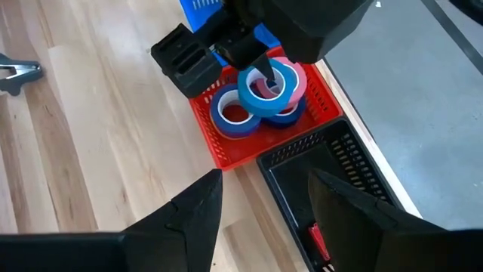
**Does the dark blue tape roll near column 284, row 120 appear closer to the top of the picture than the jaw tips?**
Yes.

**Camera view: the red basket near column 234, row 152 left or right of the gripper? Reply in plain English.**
Easy: left.

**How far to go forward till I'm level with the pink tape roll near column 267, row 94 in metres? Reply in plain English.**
Close to 0.183 m.

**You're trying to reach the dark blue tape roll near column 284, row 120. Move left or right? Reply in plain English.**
I'm going with right.

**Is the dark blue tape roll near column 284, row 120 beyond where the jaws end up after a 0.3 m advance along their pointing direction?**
No.

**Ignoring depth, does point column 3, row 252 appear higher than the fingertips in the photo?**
No.

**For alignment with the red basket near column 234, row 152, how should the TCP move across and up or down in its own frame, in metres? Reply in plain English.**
To center the red basket near column 234, row 152 on the tool axis, the gripper moves 0.026 m left and 0.076 m down.

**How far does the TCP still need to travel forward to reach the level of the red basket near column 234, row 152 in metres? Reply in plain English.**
0.194 m ahead.

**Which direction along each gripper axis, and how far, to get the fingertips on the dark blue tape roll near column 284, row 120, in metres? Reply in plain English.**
You'd move 0.037 m right, 0.034 m down and 0.197 m forward.

